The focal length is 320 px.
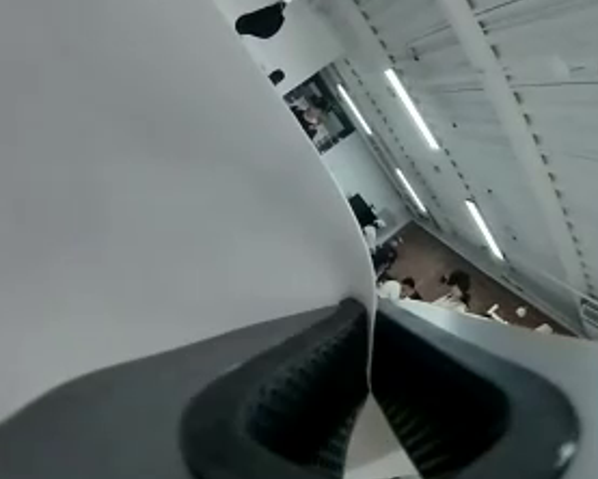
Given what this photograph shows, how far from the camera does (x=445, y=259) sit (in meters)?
3.927

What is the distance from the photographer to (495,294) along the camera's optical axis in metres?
3.947

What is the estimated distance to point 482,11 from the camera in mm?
1653

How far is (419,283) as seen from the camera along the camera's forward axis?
407.1cm

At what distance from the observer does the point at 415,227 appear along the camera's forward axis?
151.08 inches

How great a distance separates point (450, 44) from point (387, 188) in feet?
5.990

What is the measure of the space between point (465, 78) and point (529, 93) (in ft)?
2.040

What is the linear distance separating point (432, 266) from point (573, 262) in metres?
1.648

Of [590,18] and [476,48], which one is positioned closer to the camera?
[590,18]

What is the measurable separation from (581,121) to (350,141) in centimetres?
231.2

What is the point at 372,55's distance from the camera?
304.6 cm

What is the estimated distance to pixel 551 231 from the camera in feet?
8.394

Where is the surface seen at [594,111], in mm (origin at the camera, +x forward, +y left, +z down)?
(1446, -1875, -695)

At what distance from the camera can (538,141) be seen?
2155 mm

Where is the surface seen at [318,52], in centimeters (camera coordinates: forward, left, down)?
(319.6, -16.6, -203.9)

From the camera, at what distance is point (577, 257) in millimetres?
2753

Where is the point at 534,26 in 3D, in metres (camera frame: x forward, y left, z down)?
(1.388, -1.458, -1.245)

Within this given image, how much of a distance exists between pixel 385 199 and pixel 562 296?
2.538m

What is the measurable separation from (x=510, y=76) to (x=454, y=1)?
28.96 inches
